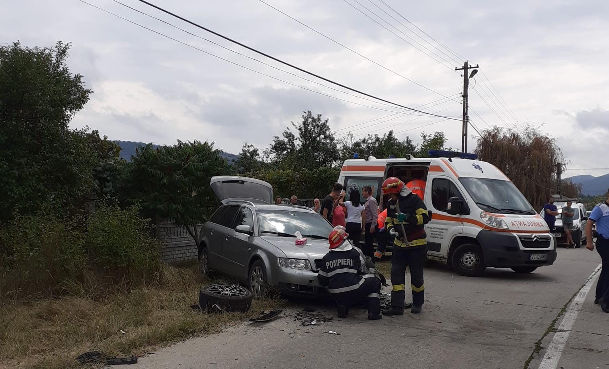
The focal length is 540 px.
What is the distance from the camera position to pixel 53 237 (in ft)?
25.9

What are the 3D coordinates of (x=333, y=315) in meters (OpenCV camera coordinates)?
(0.40, 1.79, 7.32)

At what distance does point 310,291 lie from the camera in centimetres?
755

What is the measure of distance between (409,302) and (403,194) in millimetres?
1797

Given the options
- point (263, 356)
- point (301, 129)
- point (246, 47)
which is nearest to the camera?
point (263, 356)

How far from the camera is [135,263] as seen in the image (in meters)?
8.43

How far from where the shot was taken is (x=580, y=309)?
7840 mm

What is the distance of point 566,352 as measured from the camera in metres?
5.57

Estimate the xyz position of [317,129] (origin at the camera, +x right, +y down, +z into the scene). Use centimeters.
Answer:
(104, -445, 4322)

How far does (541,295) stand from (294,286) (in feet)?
14.6

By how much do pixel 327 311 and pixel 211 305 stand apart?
5.42 feet

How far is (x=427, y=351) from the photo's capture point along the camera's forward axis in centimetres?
561

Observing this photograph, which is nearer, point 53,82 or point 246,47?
point 53,82

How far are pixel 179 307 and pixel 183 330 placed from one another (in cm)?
118

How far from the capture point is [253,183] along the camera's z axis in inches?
515

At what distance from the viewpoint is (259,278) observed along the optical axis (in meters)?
8.12

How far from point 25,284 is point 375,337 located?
4.98 metres

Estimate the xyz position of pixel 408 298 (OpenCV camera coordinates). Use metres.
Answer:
(1.67, 1.83, 8.62)

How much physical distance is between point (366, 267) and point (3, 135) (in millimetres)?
6349

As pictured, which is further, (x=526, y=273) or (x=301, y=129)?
(x=301, y=129)

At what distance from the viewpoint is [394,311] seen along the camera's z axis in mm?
7344

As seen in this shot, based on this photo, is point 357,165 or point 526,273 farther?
point 357,165

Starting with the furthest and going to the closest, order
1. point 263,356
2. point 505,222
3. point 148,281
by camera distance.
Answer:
1. point 505,222
2. point 148,281
3. point 263,356
